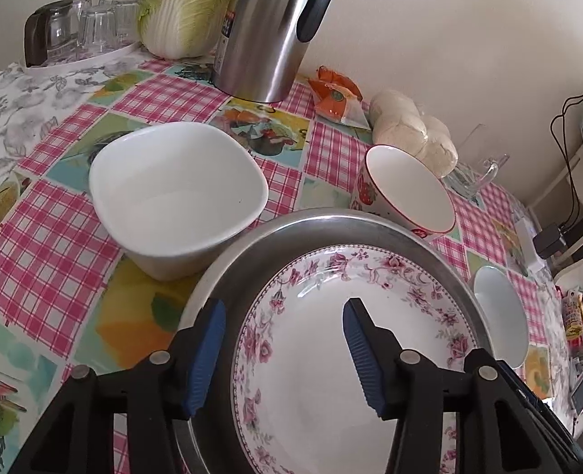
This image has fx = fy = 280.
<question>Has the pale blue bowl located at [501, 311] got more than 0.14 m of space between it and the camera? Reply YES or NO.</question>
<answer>YES</answer>
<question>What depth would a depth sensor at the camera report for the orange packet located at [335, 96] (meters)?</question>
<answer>That's 0.361 m.</answer>
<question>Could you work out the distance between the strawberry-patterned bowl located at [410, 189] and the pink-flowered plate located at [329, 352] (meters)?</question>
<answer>About 0.218 m apart.</answer>
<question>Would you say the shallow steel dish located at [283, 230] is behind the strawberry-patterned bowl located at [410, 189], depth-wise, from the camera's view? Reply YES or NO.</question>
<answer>NO</answer>
